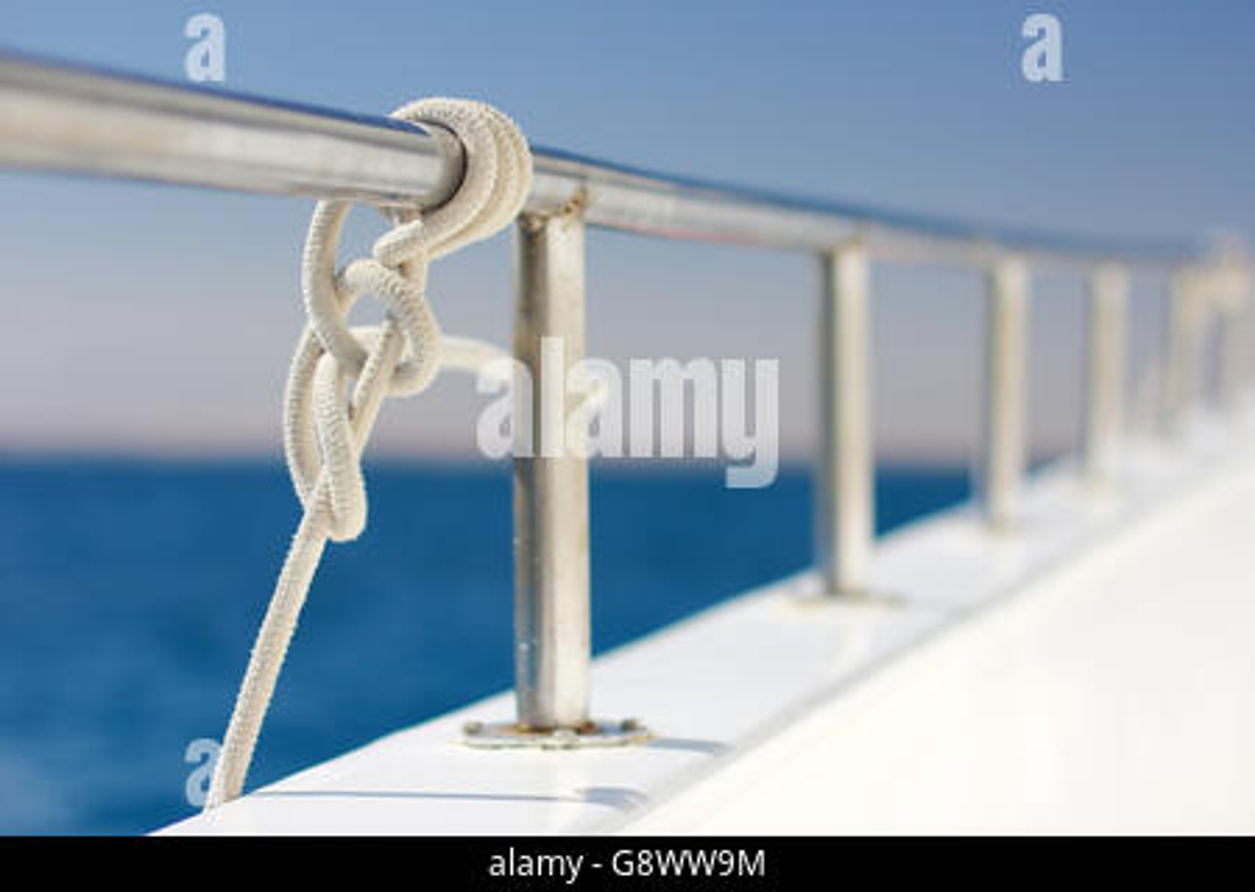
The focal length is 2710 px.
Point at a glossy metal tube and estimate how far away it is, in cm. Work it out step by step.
Position in the image: (553, 483)
Opposite edges: (548, 221), (548, 728)
Span in pixels = 728 - 221 = 507 px
Real span ≈ 18.0 cm
Distance = focal length · real span / span in pixels = 2710 · 18.0 / 507 = 96.2 cm
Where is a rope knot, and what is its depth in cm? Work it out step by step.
Position in the image: (369, 369)
Opposite edges: (207, 804), (475, 107)
Span in pixels = √((475 - 207)² + (804 - 107)²) = 747 px
Real span ≈ 24.3 cm
Distance = focal length · real span / span in pixels = 2710 · 24.3 / 747 = 88.2 cm
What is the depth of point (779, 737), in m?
1.033
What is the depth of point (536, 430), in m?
0.959
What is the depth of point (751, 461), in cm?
110.9
